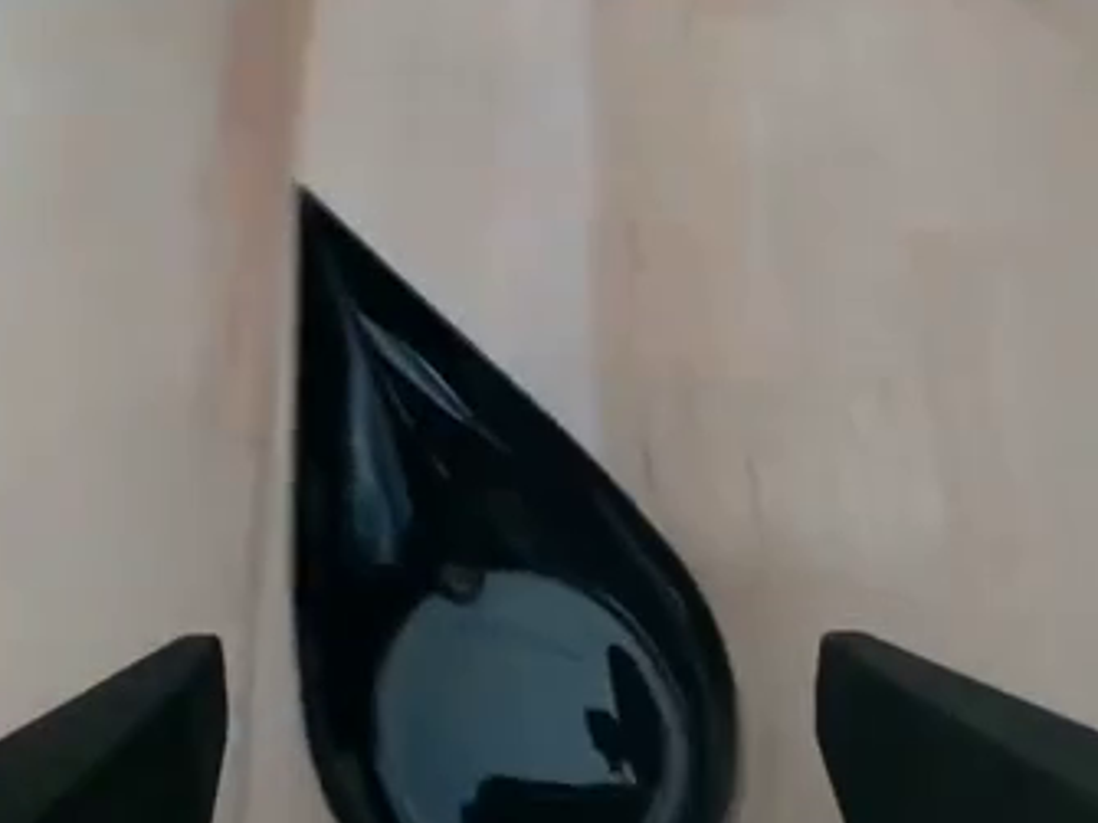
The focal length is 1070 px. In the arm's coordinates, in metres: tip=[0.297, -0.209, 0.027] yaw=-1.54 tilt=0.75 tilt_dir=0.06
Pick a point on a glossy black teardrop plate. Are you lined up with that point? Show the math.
Glossy black teardrop plate: at (493, 722)
Going straight down, the gripper lands at: (517, 748)
Gap right in the image ≈ -0.003 m
Gap up in the image ≈ 0.003 m
Image right, in the arm's axes = (cos(yaw), sin(yaw)) = (cos(-1.54), sin(-1.54)) = (0.031, -1.000)
Image up, in the arm's axes = (-sin(yaw), cos(yaw)) = (1.000, 0.031)
Move = gap right × image right + gap up × image up = -0.003 × (0.031, -1.000) + 0.003 × (1.000, 0.031) = (0.003, 0.003) m
New position = tip + move = (0.297, -0.209) + (0.003, 0.003) = (0.300, -0.206) m
Distance to move = √(0.003² + 0.003²) = 0.004 m
Lined up (within 0.02 m)? 0.004 < 0.02, so yes
